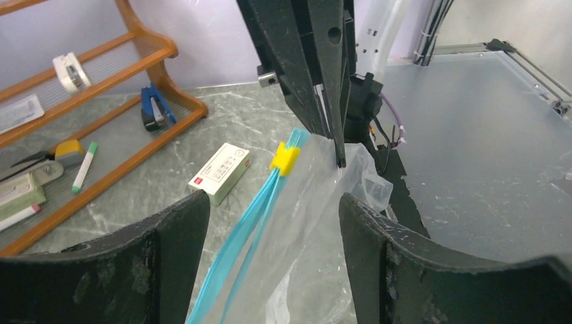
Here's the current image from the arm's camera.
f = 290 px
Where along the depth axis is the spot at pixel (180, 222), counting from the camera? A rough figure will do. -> 11 centimetres.
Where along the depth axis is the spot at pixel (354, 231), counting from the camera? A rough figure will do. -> 12 centimetres.
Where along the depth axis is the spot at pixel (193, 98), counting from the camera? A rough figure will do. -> 65 centimetres.
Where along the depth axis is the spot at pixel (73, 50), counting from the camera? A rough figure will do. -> 70 centimetres.
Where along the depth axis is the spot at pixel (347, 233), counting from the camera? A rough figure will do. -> 13 centimetres.
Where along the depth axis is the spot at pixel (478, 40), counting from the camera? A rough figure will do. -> 86 centimetres.
